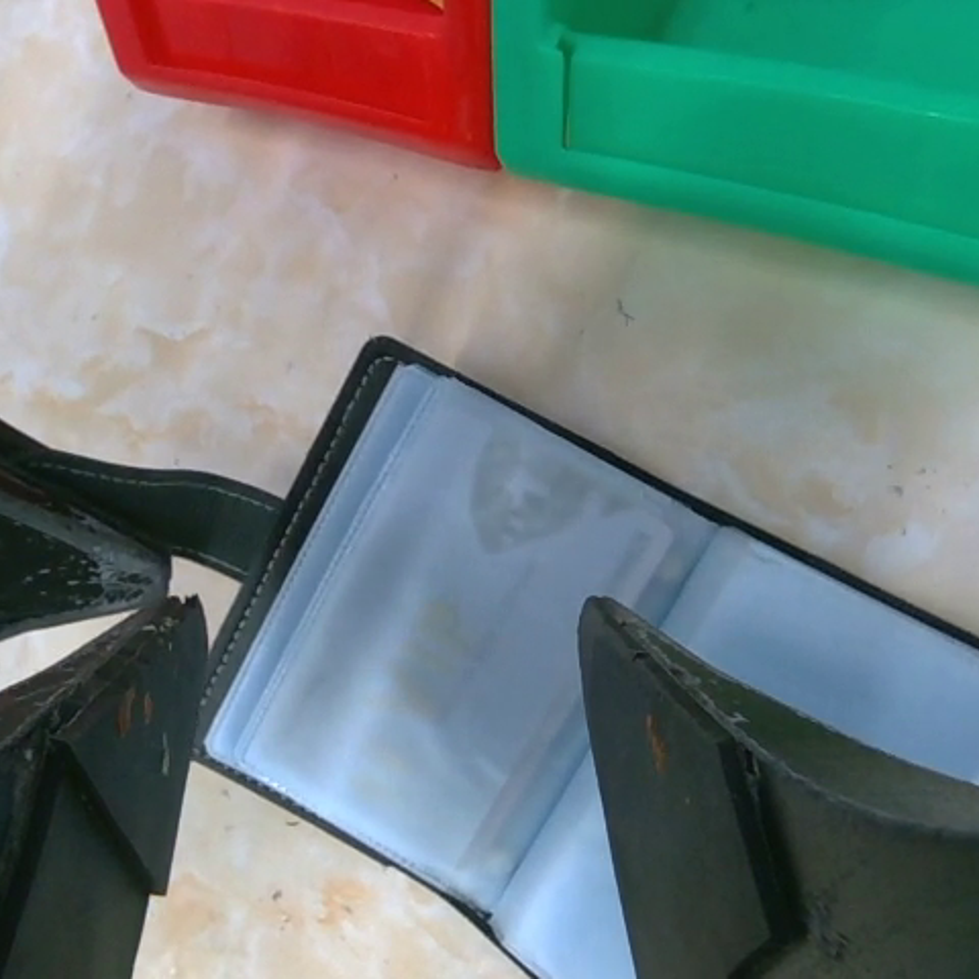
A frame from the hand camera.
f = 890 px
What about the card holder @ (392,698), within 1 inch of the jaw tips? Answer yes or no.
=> no
